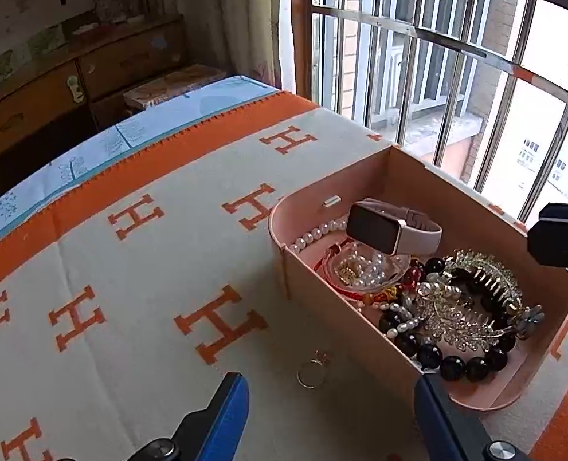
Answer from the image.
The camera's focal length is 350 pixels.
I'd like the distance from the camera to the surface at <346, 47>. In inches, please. Relative to the camera, the surface at <346, 47> sits at a depth of 33 inches.
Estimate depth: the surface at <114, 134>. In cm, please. Relative to the camera, the surface at <114, 134> sits at a depth of 45 centimeters.
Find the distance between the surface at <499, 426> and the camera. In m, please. The range from the camera to the surface at <499, 426> is 0.15 meters.
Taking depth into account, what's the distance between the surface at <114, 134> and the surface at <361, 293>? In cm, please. The real-world distance between the surface at <114, 134> and the surface at <361, 293> is approximately 42 centimeters.
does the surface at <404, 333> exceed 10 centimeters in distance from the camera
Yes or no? yes
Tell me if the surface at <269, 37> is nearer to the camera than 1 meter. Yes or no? yes
